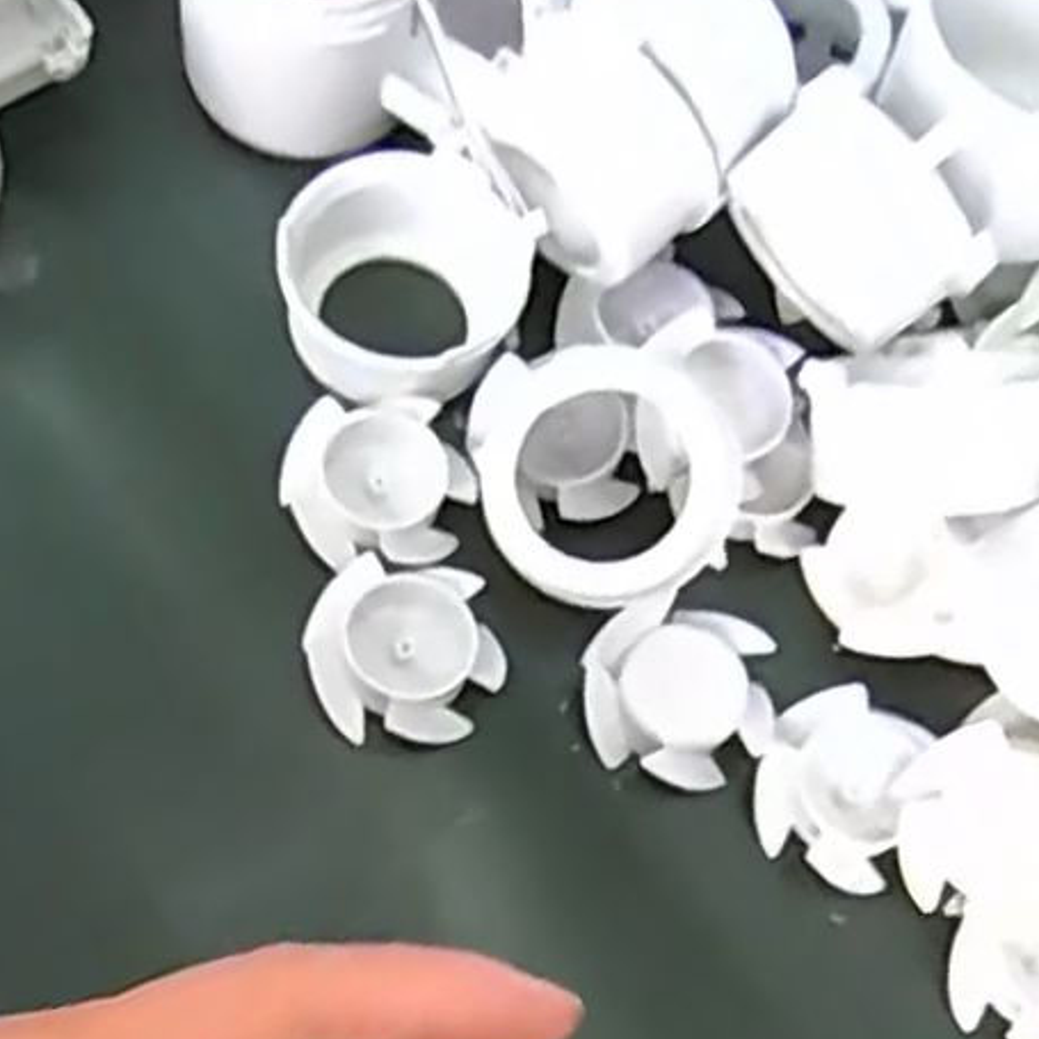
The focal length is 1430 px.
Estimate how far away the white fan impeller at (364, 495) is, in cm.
31.4
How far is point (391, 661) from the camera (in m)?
0.291
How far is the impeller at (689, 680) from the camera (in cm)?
30.6
